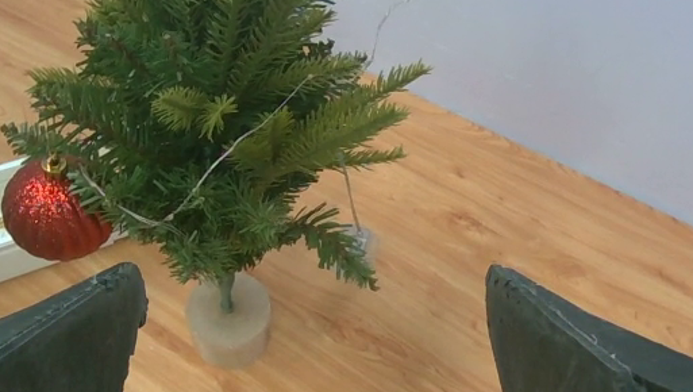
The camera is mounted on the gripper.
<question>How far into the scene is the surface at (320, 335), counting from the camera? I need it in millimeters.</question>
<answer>Estimated at 549 mm.</answer>
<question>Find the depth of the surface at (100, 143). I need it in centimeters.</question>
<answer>Roughly 28.1 cm from the viewpoint.</answer>
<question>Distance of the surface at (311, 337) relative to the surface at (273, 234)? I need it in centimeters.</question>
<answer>About 27.7 cm.</answer>
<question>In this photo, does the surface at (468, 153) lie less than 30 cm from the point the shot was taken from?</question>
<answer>No</answer>
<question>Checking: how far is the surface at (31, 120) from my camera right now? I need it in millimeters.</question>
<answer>That's 681 mm.</answer>
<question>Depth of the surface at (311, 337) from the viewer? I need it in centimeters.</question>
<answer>About 54.7 cm from the camera.</answer>
